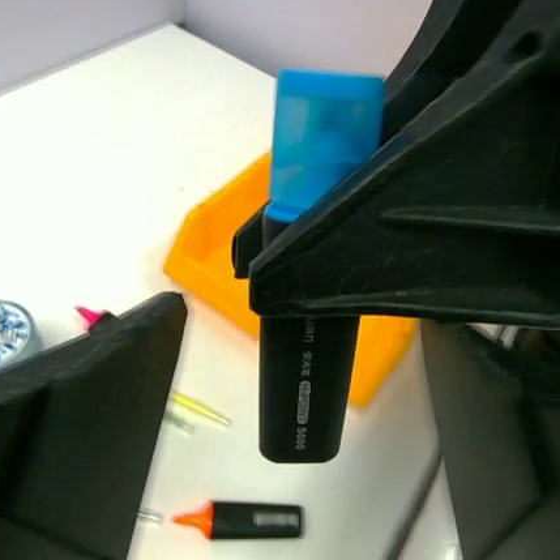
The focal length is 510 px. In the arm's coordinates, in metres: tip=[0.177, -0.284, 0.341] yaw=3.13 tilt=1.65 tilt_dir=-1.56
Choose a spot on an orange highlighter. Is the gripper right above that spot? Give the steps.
Orange highlighter: at (222, 520)
Where the gripper would land: (298, 308)
Offset right in the image ~ -0.010 m
Offset up in the image ~ 0.031 m, after correcting for the viewing angle (in raw pixels, the point is below the landing spot)
Image right, in the arm's axes = (cos(yaw), sin(yaw)) = (cos(3.13), sin(3.13)) = (-1.000, 0.012)
Image up, in the arm's axes = (-sin(yaw), cos(yaw)) = (-0.012, -1.000)
Move = offset right * image right + offset up * image up = -0.010 * (-1.000, 0.012) + 0.031 * (-0.012, -1.000) = (0.010, -0.031) m
Target = tip + move = (0.177, -0.284) + (0.010, -0.031) = (0.187, -0.315) m
Length of the move = sqrt(0.010**2 + (-0.031)**2) = 0.033 m
Lined up (within 0.02 m)? 0.033 >= 0.02, so no
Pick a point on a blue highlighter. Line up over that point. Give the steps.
Blue highlighter: at (329, 112)
Where the gripper would land: (298, 308)
Offset right in the image ~ -0.002 m
Offset up in the image ~ 0.013 m
Image right, in the arm's axes = (cos(yaw), sin(yaw)) = (cos(3.13), sin(3.13)) = (-1.000, 0.012)
Image up, in the arm's axes = (-sin(yaw), cos(yaw)) = (-0.012, -1.000)
Move = offset right * image right + offset up * image up = -0.002 * (-1.000, 0.012) + 0.013 * (-0.012, -1.000) = (0.002, -0.013) m
Target = tip + move = (0.177, -0.284) + (0.002, -0.013) = (0.179, -0.297) m
Length of the move = sqrt(0.002**2 + (-0.013)**2) = 0.013 m
Lined up already (within 0.02 m)? 0.013 < 0.02, so yes
